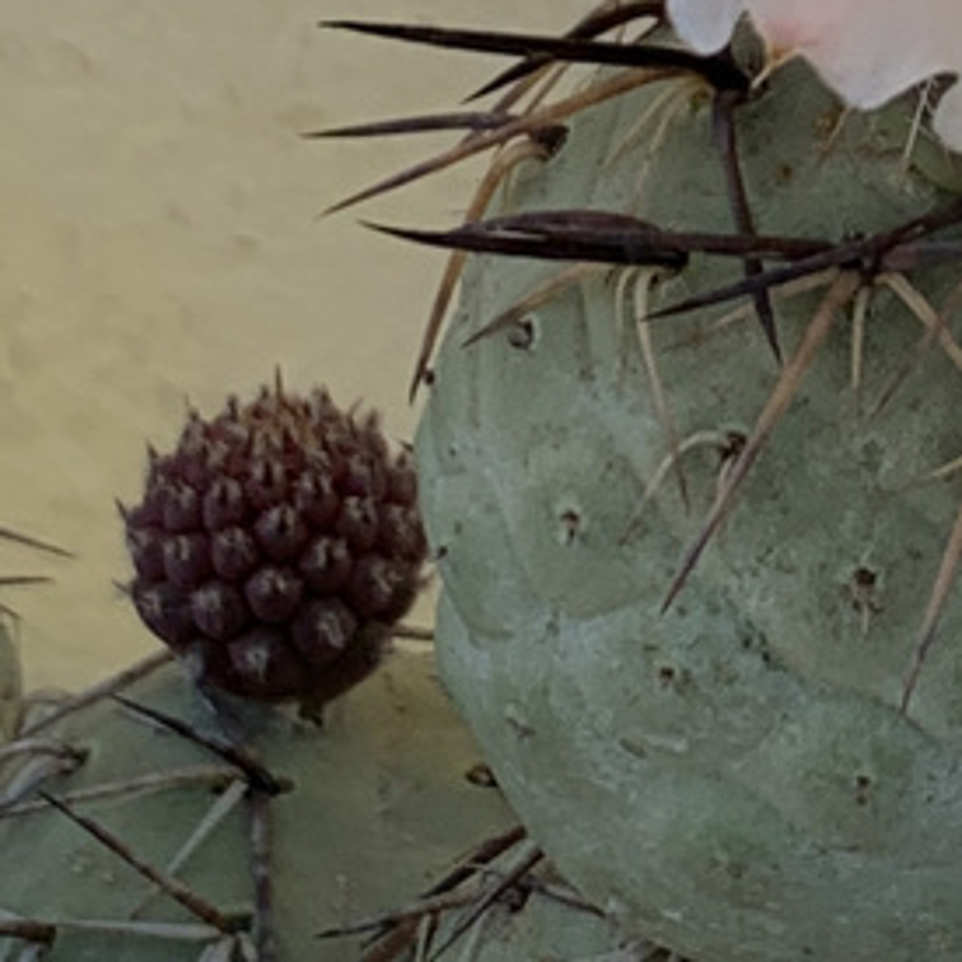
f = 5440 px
How far from the dark red flower bud at pixel (274, 543) is the globular cactus segment at pixel (865, 522)? A rough figure will do. Answer in a sentence. -> The straight-line distance between the globular cactus segment at pixel (865, 522) and the dark red flower bud at pixel (274, 543) is 7 centimeters.
How far from point (47, 827) is point (855, 550)? A rough figure will do. Tell me briefly. -> The straight-line distance between point (855, 550) and point (47, 827) is 8 centimeters.
How far from point (844, 904) is point (225, 809)? A rough figure will do. Tell me briefly. -> The straight-line distance between point (225, 809) and point (844, 904) is 7 centimeters.
Which one is less deep in the scene, the globular cactus segment at pixel (865, 522) or point (225, 809)? Answer in a sentence. -> In this photo, of the globular cactus segment at pixel (865, 522) and point (225, 809), the one closer to the camera is the globular cactus segment at pixel (865, 522).
Please tell me the depth of the dark red flower bud at pixel (274, 543) as seen from the camera. A rough figure will do. Answer in a sentence. -> The depth at the dark red flower bud at pixel (274, 543) is 29 centimeters.
Does the gap between the lens and point (844, 904) exceed 58 centimeters? Yes or no? -> no
ok so point (855, 550) and point (47, 827), which one is further away from the camera in this shot
Answer in a sentence. -> When point (855, 550) and point (47, 827) are compared by camera distance, the farther is point (47, 827).
